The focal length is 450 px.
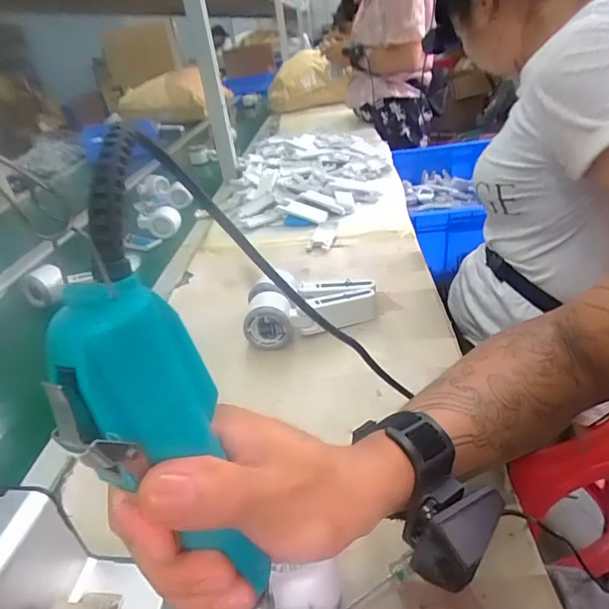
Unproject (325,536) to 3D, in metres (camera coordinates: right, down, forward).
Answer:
(0.009, 0.099, 0.194)

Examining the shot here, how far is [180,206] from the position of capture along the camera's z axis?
108.8 cm

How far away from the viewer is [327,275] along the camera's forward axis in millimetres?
707

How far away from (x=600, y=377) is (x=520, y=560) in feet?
0.470

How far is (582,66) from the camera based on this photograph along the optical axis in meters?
0.470

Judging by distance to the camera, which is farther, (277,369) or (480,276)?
(480,276)

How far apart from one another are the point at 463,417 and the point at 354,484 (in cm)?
10.2

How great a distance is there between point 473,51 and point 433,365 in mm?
468

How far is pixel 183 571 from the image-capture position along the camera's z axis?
0.177 metres

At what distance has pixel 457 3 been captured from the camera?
2.046ft

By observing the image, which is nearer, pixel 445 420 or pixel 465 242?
pixel 445 420

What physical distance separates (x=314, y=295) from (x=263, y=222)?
381mm

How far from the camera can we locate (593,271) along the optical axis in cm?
58.0

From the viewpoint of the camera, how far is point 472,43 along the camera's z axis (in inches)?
25.41

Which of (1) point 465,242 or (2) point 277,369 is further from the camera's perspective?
(1) point 465,242

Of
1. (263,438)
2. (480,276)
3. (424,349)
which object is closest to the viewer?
(263,438)

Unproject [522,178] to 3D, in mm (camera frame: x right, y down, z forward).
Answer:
(282, -163, 585)

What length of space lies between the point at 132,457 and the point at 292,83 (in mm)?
2095

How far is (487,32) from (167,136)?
1793 millimetres

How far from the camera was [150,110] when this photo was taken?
7.547 feet

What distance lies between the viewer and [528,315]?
0.644 m

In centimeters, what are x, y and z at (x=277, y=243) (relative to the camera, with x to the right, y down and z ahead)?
(-4.9, -11.1, 82.8)

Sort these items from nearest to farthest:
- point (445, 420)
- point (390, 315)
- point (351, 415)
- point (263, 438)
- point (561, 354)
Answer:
point (263, 438), point (445, 420), point (561, 354), point (351, 415), point (390, 315)
